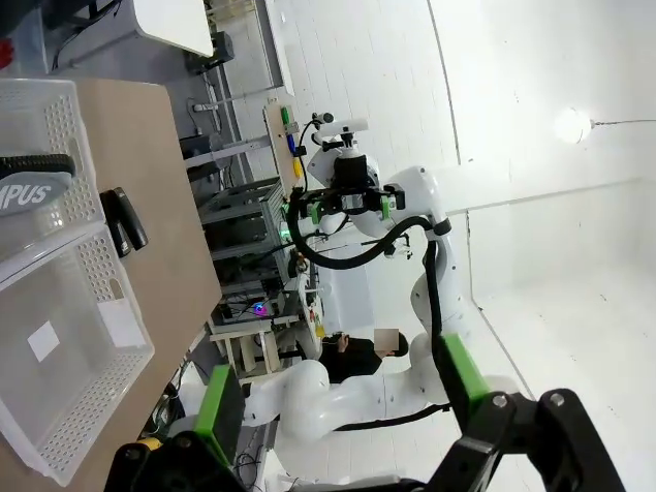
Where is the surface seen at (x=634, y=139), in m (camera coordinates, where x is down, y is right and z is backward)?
(-1.296, 3.674, -3.282)

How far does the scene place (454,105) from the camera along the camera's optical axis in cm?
345.5

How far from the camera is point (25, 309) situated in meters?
0.353

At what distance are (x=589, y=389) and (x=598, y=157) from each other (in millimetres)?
2613

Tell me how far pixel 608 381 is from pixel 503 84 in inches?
118.70

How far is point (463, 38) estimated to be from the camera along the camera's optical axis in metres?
3.161

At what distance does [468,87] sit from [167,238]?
3499mm

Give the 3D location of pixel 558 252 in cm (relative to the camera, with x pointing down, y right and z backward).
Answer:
(7.5, 280.3, -398.2)

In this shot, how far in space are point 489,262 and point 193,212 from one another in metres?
3.915

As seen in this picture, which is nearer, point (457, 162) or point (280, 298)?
point (280, 298)

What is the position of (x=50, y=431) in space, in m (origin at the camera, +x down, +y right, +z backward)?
(0.230, -0.348, -0.334)

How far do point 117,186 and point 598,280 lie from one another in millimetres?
4910

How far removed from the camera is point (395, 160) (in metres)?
3.747

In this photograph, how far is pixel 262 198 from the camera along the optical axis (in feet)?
8.403

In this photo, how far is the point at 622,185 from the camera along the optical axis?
354.0cm

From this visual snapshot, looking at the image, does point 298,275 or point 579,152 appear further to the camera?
point 579,152

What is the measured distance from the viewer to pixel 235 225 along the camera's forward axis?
2629 millimetres

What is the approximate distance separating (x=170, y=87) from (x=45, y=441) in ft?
9.681

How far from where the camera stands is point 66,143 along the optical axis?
42.3cm

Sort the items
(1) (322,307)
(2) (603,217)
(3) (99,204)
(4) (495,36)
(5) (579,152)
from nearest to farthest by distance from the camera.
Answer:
(3) (99,204) < (1) (322,307) < (4) (495,36) < (5) (579,152) < (2) (603,217)

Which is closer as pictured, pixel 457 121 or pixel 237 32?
pixel 237 32

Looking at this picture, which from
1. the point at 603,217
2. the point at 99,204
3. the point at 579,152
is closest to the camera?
the point at 99,204

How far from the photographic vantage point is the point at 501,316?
3.847 m
